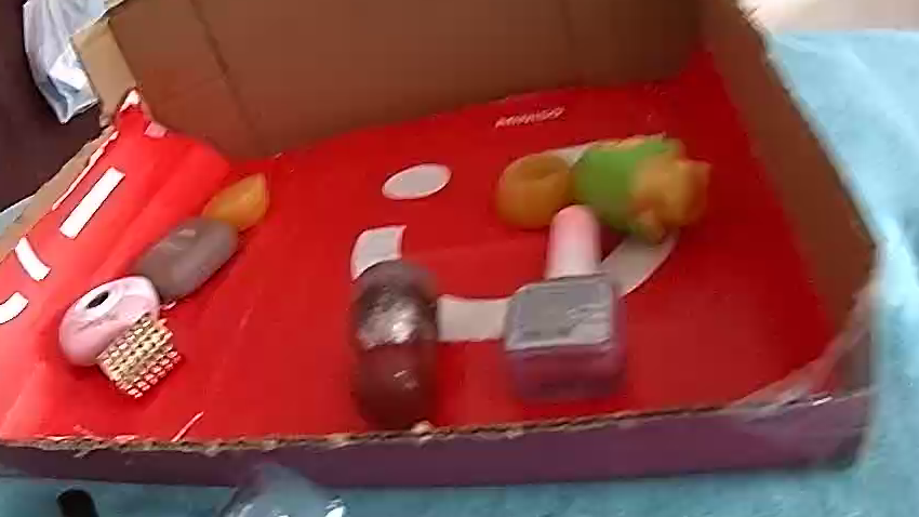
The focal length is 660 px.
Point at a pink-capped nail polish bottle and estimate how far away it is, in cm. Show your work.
Pixel: (563, 341)
Edges: (508, 308), (620, 297)
Size in pixels = √((620 - 508)² + (308 - 297)²) = 113 px
Actual size ≈ 3.4 cm
Distance = focal length · actual size / size in pixels = 660 · 3.4 / 113 = 19.9 cm
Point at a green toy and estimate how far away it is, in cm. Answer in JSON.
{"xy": [641, 185], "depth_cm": 21.7}
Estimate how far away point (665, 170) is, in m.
0.217
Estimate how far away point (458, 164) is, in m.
0.324
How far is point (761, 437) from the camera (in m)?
0.141
